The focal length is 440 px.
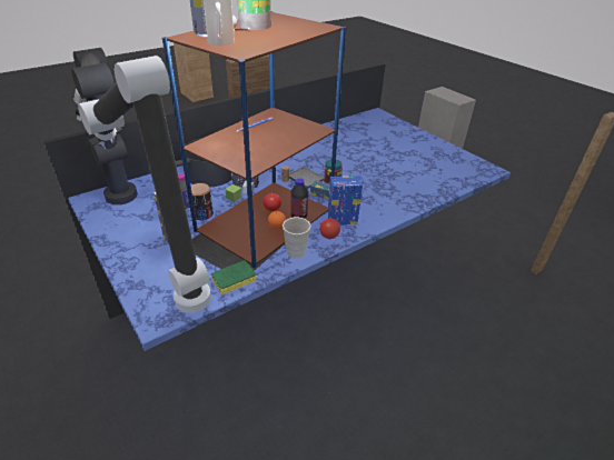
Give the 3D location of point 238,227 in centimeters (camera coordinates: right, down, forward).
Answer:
(-23.2, -0.9, 149.1)

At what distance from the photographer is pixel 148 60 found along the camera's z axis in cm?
87.3

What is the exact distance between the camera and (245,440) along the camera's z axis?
159.8cm

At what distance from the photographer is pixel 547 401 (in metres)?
1.765

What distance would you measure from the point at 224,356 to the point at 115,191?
2.679 feet

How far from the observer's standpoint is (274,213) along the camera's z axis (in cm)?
146.5

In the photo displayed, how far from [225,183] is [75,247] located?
1.215 metres

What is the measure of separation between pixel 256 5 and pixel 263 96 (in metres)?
0.750

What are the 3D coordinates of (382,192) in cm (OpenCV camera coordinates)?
(28.7, -14.2, 169.8)

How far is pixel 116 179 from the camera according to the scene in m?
1.544

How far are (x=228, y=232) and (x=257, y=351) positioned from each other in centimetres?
68.0

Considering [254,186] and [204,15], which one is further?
[254,186]

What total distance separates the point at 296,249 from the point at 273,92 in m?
0.550

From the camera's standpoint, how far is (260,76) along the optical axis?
2778 mm

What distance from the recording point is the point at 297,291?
2.195 meters

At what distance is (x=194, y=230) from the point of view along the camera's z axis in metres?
1.471

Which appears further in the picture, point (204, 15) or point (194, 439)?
point (194, 439)

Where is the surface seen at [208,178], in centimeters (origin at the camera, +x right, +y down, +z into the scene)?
(-37.3, -19.6, 166.9)

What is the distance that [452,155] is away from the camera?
6.411ft

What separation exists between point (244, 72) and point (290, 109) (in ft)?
3.442
